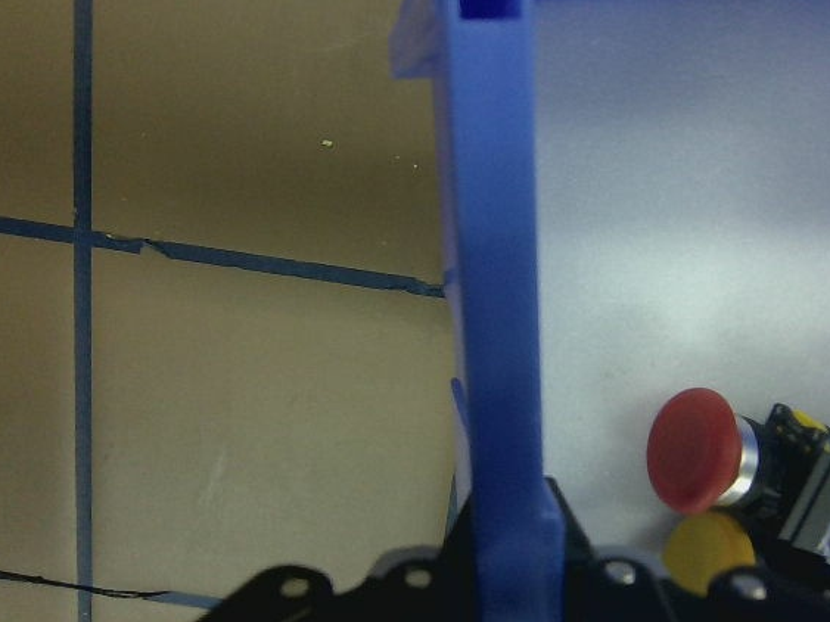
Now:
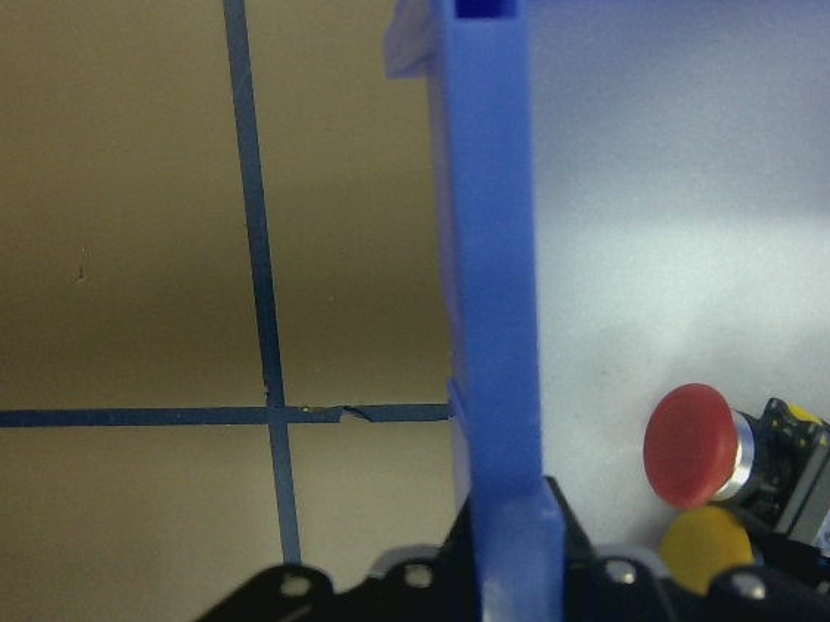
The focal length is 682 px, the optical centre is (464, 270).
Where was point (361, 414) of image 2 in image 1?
[161, 249]
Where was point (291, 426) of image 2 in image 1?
[94, 250]
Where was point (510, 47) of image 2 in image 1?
moved
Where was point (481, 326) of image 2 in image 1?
moved
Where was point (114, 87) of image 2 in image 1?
out of view
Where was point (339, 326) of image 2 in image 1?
[149, 162]
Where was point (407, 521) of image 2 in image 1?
[192, 356]
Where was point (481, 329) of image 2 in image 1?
moved
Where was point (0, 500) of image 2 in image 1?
out of view
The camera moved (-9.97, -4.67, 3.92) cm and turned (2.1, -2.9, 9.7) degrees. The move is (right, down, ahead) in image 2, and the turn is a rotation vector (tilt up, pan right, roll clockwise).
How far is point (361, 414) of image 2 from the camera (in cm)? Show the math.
In image 1: (161, 249)
Lens distortion: small
Corrected for the turn = (161, 249) rotated by (-2.1, 2.9, -9.7) degrees = (204, 322)
Shift in x = 204 - 361 = -157 px
Pixels from centre = 204 - 464 = -260 px
Depth = (focal length · move right - pixels from centre · move ahead) / shift = (682 · (-9.97) - (-260) · 3.92) / (-157) = (-6799.54 - (-1019.2)) / (-157) = -5780.34 / (-157) = 36.8 cm
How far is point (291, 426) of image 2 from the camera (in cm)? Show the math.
In image 1: (94, 250)
Lens distortion: small
Corrected for the turn = (94, 250) rotated by (-2.1, 2.9, -9.7) degrees = (141, 333)
Shift in x = 141 - 291 = -150 px
Pixels from centre = 141 - 464 = -323 px
Depth = (focal length · move right - pixels from centre · move ahead) / shift = (682 · (-9.97) - (-323) · 3.92) / (-150) = (-6799.54 - (-1266.16)) / (-150) = -5533.38 / (-150) = 36.9 cm
